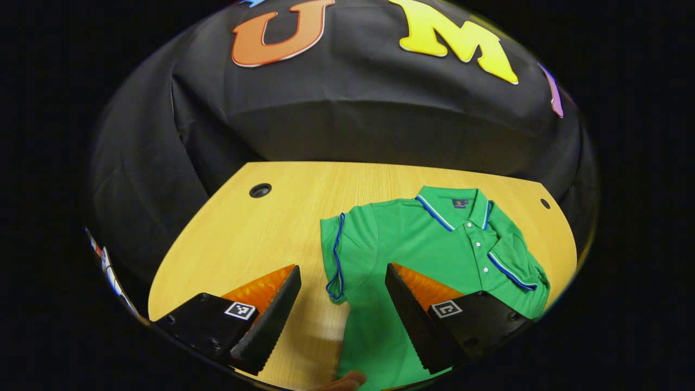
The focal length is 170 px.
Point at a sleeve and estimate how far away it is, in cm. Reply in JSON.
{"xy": [348, 229], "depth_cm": 25.5}
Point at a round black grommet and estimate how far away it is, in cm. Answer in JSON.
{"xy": [261, 189], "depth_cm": 34.3}
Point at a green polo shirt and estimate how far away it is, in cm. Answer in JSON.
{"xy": [445, 232], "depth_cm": 24.0}
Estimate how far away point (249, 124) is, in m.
0.352
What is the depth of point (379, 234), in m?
0.247
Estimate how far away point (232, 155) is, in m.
0.432
